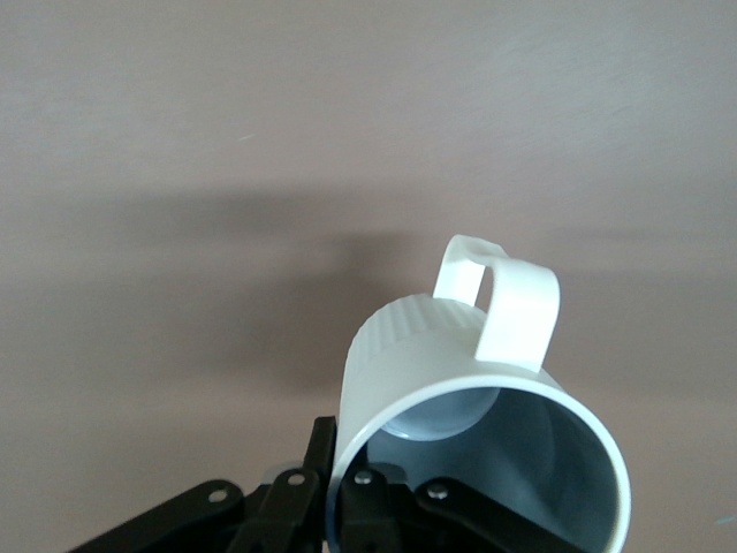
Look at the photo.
(1) Measure the spot at (464, 335) to the spot at (548, 335), straight line. Report lengths in mm. Roughly is fine. Number only.
Solution: 25
(2) Work out how far the spot at (548, 335) is from the camera's viewpoint. Report lengths in mm. Roughly is fine. Number only.
Solution: 109
(3) What's the distance from my viewpoint to the spot at (288, 347)? Report lengths in mm. Roughly is fine. Number only.
Solution: 309
(4) Quick one: the spot at (648, 173) nearer the lens than the spot at (386, 322)?
Solution: no
(5) How far does the spot at (648, 173) sit from the spot at (554, 426)? Report lengths in mm. Roughly is fine. Number only.
Solution: 193
(6) What's the depth to the spot at (464, 335)? Report lengths in mm. Roughly is fine. Number only.
Solution: 128
